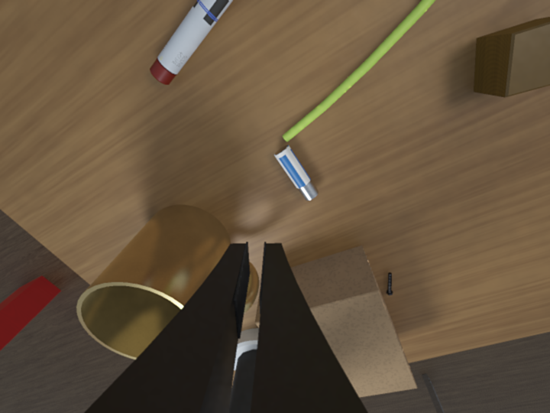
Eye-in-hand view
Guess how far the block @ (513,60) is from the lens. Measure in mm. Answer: 151
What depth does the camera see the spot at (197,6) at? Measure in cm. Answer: 16.5
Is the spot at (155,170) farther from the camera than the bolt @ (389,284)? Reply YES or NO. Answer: NO
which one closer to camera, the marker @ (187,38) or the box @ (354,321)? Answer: marker
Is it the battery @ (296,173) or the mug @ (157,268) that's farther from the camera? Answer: battery
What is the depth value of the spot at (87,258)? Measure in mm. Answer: 299
